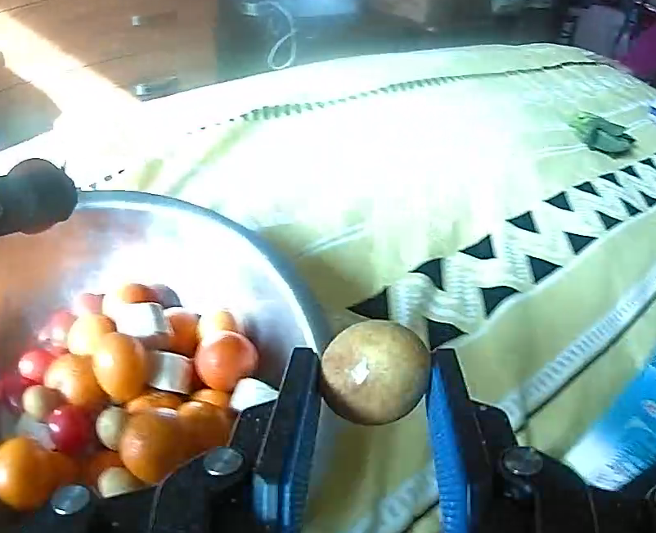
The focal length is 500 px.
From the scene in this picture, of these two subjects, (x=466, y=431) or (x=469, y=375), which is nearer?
(x=466, y=431)

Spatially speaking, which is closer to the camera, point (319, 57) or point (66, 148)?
point (66, 148)

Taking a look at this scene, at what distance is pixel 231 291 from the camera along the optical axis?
0.353m

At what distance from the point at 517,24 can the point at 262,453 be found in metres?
2.238

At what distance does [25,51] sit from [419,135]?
89.9 cm

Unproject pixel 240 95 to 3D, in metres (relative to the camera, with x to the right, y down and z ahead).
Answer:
(-0.121, -0.231, 0.651)

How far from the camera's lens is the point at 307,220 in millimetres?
478

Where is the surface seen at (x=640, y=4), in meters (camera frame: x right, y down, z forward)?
(2.731, -2.318, 3.378)

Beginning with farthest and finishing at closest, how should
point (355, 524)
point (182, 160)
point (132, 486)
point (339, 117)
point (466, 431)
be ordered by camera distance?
point (339, 117)
point (182, 160)
point (355, 524)
point (132, 486)
point (466, 431)

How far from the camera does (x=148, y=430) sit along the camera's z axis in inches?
9.06

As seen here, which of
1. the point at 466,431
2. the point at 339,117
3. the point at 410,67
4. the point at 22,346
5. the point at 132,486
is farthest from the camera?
the point at 410,67

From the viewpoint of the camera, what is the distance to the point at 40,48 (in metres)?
0.918

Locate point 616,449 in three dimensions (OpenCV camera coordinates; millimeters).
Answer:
(158, 104, 233)

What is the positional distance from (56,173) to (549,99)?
814 mm

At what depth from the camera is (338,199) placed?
0.507m

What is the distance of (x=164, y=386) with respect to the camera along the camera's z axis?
0.957ft

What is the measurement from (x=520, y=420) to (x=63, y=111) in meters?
1.153

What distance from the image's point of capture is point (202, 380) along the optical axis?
1.020 ft

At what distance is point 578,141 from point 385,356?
2.283 feet

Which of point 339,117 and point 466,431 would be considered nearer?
point 466,431

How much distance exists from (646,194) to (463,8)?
4.084 ft

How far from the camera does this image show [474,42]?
168.1cm

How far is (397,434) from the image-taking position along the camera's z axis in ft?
1.028
